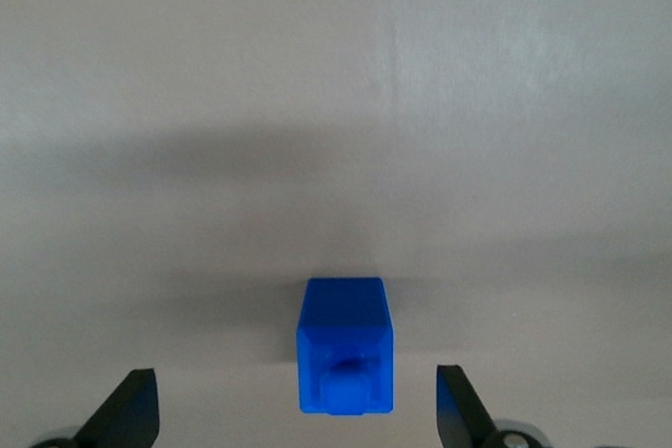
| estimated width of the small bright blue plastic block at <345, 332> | 0.04 m. |
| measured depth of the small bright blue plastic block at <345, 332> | 0.22 m. |
